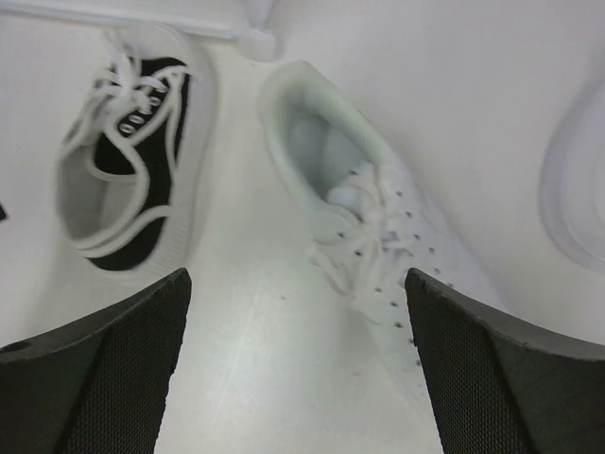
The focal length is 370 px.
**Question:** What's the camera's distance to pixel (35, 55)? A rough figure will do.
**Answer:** 16 inches

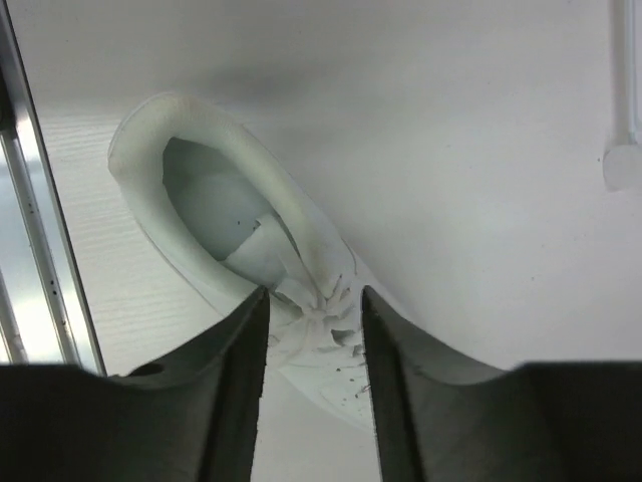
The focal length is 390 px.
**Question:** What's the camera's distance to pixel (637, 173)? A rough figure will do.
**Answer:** 12 inches

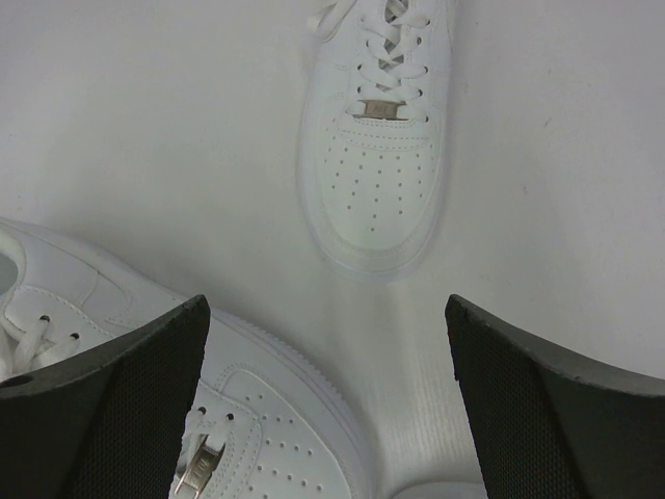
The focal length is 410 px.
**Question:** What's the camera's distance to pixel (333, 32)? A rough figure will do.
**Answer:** 10 inches

